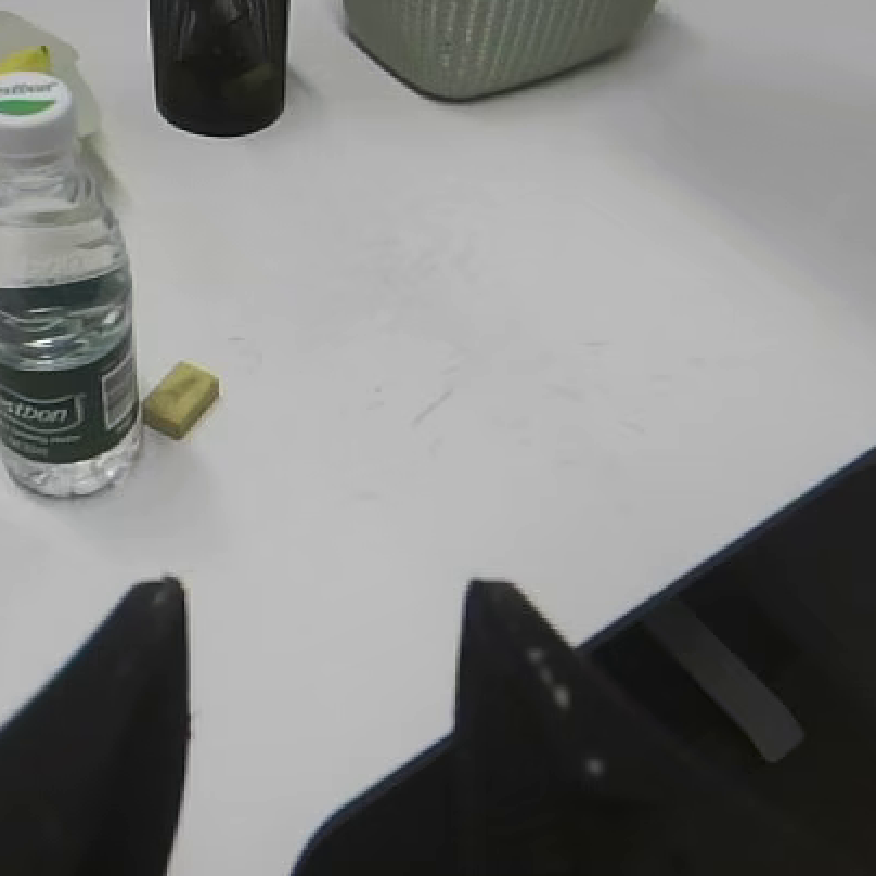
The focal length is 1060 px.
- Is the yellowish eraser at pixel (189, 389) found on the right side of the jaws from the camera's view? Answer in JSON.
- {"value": false}
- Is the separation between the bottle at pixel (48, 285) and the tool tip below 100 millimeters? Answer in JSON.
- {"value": false}
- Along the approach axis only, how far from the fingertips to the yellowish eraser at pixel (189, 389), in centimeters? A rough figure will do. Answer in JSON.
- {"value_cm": 32}
